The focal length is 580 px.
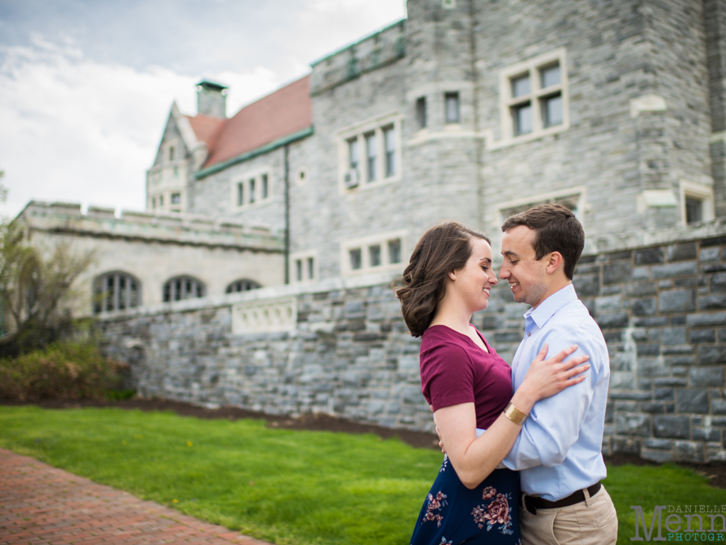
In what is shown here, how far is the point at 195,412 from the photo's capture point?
12.1m

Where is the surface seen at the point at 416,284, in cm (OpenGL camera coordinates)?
(20, -5, -214)

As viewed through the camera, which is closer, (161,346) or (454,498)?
(454,498)

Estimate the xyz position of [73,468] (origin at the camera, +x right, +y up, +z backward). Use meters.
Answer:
(-3.25, -2.21, -6.58)

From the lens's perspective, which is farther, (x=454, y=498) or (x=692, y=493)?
(x=692, y=493)

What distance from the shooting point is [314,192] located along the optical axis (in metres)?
19.2

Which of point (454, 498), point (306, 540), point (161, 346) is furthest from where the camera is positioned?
point (161, 346)

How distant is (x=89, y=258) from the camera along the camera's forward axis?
1672 cm

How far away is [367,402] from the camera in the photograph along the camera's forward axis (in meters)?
9.37

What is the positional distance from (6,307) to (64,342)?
2580mm

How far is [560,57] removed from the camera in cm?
1289

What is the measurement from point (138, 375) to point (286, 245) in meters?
7.12

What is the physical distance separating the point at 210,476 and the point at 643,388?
478 cm

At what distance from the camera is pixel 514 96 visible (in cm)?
1402

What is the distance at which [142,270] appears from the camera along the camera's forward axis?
18.3 meters

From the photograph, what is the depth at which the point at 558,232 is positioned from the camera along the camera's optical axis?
2.02 metres

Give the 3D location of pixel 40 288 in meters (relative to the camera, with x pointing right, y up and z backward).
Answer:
(-8.94, -0.45, -16.24)

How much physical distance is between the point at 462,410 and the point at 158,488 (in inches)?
194

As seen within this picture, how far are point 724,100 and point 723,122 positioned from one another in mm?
498

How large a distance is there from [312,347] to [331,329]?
69 cm

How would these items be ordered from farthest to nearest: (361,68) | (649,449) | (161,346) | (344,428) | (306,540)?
(361,68) > (161,346) > (344,428) > (649,449) > (306,540)

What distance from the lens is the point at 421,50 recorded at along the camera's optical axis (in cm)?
1479

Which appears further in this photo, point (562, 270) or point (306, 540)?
point (306, 540)
